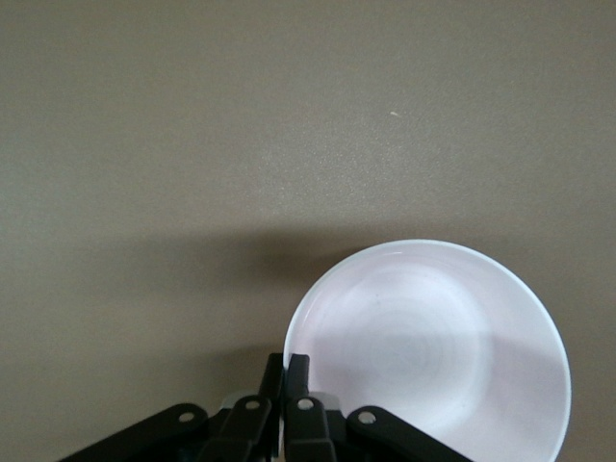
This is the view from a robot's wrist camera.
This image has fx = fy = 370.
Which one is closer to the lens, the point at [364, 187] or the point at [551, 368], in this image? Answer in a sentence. It's the point at [551, 368].
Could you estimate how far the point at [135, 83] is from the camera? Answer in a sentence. The point at [135, 83] sits about 188 mm away.
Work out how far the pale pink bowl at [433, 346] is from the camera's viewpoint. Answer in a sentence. The depth is 191 mm.
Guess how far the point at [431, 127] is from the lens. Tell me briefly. Close to 183 mm.
